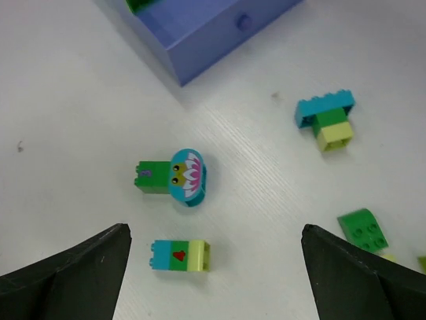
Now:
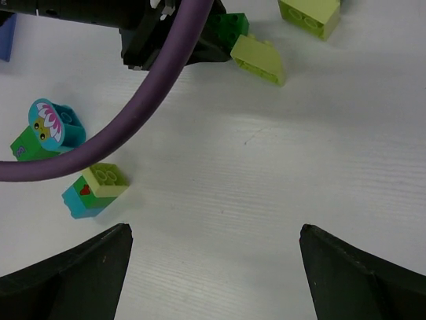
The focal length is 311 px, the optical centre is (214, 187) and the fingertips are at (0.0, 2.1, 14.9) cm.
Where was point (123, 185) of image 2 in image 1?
[206, 269]
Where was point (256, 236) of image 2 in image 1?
out of view
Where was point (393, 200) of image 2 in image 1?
out of view
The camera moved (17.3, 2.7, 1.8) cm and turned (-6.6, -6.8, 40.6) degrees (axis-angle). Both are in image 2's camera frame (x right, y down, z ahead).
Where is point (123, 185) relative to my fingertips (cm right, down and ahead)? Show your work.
Match in image 1: (206, 269)
Lens distortion: small
Without the rotation = (206, 269) rotated by (6.6, 6.8, -40.6) degrees = (283, 208)
Shift in x = 283 - 123 = 160 px
Pixels from centre = 283 - 214 = 69 px
Depth = (focal length × move right - pixels from centre × move ahead) / shift = (311 × 17.3 - 69 × 1.8) / 160 = (5380.3 - 124.2) / 160 = 5256.1 / 160 = 32.9 cm
Right of the camera = (x - centre x) × depth / focal length = (123 - 214) × 32.9 / 311 = -9.6 cm
Down from the camera = (y - centre y) × depth / focal length = (185 - 187) × 32.9 / 311 = -0.2 cm
From the fingertips = (right, down, depth) - fingertips = (-9.6, -0.2, 32.9) - (0.0, 2.1, 14.9) = (-9.6, -2.3, 18.0) cm
Between the fingers? no
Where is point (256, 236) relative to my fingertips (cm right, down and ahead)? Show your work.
Match in image 1: out of view, so can't triangulate
Depth by eye ≈ 28.8 cm
Right of the camera = (x - centre x) × depth / focal length = (256 - 214) × 28.8 / 311 = 3.9 cm
Down from the camera = (y - centre y) × depth / focal length = (236 - 187) × 28.8 / 311 = 4.5 cm
From the fingertips = (right, down, depth) - fingertips = (3.9, 4.5, 28.8) - (0.0, 2.1, 14.9) = (3.9, 2.4, 13.9) cm
Between the fingers? no
